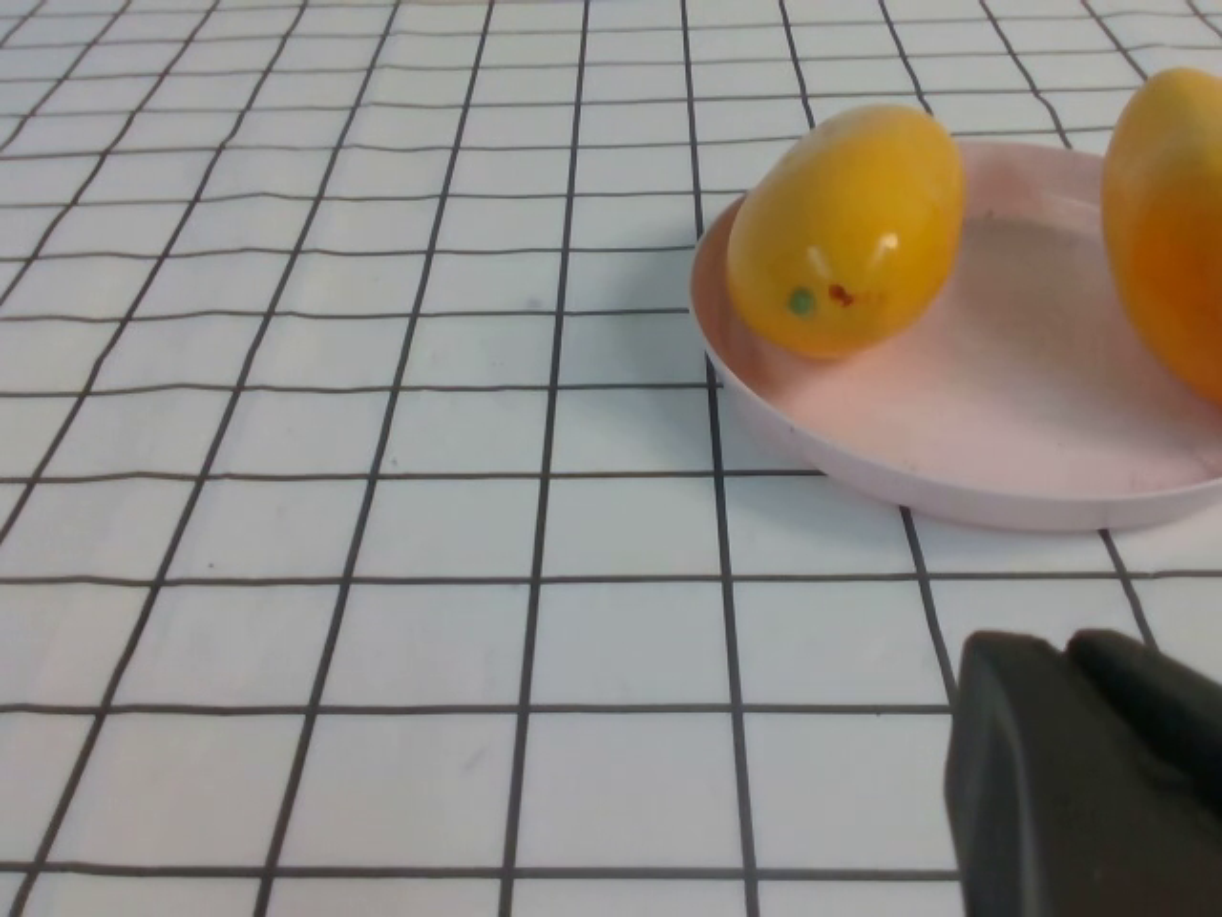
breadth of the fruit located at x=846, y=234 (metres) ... 0.057
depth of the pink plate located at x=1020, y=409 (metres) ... 0.328
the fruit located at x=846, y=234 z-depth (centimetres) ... 29.9
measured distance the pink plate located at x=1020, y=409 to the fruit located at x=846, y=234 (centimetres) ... 7.6
